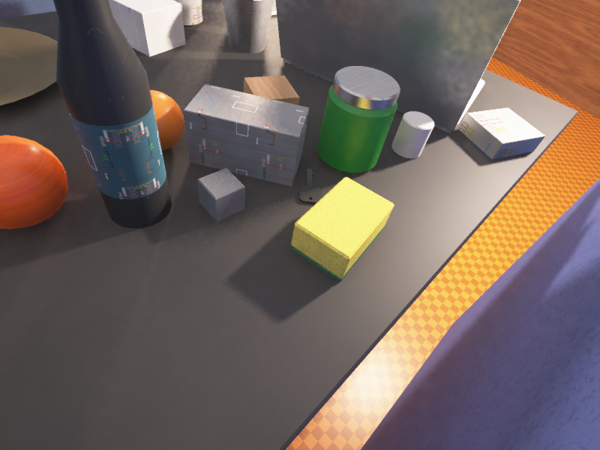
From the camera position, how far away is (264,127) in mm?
364

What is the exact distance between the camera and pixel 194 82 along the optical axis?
536mm

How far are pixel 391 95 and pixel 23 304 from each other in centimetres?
38.4

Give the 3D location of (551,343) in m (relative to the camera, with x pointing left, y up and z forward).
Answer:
(-0.206, -0.097, 0.291)

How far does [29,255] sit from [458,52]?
19.83 inches

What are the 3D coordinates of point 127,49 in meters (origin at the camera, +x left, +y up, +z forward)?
(0.119, 0.121, 0.246)

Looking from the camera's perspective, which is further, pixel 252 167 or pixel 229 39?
pixel 229 39

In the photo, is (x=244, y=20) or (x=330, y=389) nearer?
(x=330, y=389)

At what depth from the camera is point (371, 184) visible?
43.5 cm

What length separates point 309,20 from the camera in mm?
521

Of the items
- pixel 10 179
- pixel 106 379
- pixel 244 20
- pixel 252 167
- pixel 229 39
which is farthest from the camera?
pixel 229 39

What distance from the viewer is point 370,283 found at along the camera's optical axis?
339 mm

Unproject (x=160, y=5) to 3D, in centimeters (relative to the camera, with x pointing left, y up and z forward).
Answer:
(21.5, 33.9, 55.0)

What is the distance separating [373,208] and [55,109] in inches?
16.31

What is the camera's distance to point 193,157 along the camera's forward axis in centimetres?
40.9

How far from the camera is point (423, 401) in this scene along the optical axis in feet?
1.989

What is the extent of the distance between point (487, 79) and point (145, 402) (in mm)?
763

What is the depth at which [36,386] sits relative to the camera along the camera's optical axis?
0.245m

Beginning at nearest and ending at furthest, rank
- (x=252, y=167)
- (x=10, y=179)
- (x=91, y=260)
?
(x=10, y=179)
(x=91, y=260)
(x=252, y=167)

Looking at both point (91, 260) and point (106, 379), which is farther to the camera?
point (91, 260)

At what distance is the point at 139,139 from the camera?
28.1 cm

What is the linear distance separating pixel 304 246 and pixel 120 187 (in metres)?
0.169

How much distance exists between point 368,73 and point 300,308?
27.2 cm
